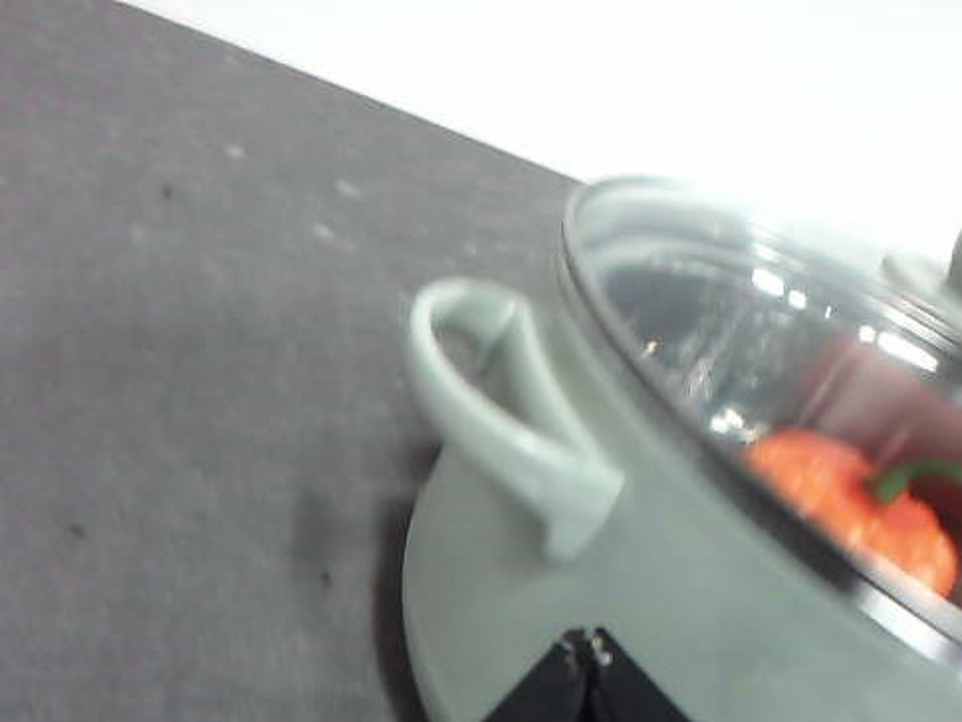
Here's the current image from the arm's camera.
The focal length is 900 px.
Operator: how far forward along the approach axis is the orange pumpkin at pixel (847, 494) relative to the finger tips
[cm] Digits only.
Robot: 16
Operator: Can you tell me the distance from the gripper's fingers to the steamer at pixel (693, 633) in cm? Digits only.
Robot: 6
Operator: Say whether the arm needs to shift left or right to align with the orange pumpkin at pixel (847, 494).
Robot: right
